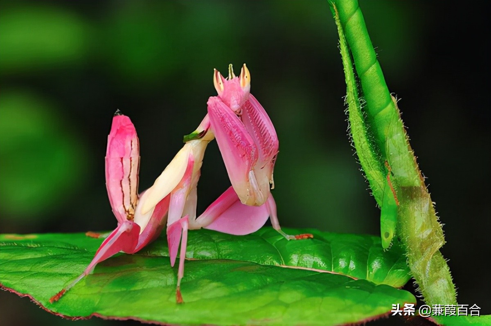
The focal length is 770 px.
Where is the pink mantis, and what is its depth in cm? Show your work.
Position in the image: (183, 178)
Edge pixels: (50, 299), (270, 123)
Size in the image = sqrt((270 - 50)^2 + (299 - 123)^2) = 282 px
True size: about 4.6 cm
Depth = focal length * true size / size in the image = 770 * 4.6 / 282 = 12.6 cm
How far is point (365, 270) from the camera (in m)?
0.126
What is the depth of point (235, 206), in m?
0.134
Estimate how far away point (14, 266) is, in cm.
12.4
